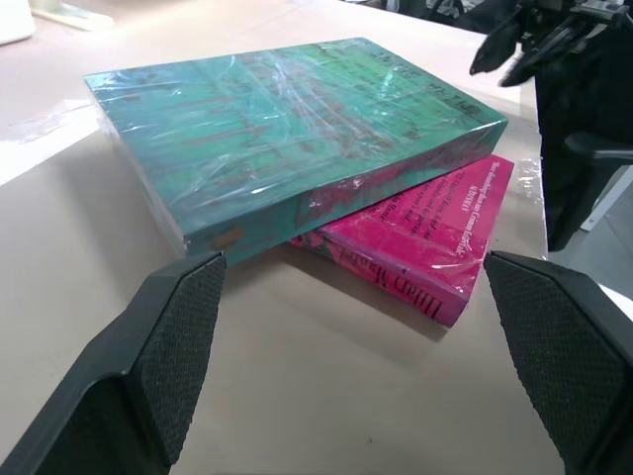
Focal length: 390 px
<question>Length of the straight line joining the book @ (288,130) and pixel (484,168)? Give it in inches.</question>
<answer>approx 5.9 inches</answer>
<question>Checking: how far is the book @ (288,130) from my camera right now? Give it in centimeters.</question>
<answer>Maybe 22.8 centimeters.</answer>
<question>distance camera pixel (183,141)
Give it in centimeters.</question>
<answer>20.7 centimeters or so.</answer>
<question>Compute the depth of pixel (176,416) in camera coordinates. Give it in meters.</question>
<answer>Somewhere near 0.069 meters.</answer>
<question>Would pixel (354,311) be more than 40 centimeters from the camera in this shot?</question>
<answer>No</answer>
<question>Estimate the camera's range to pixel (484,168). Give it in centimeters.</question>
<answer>Roughly 28.4 centimeters.</answer>
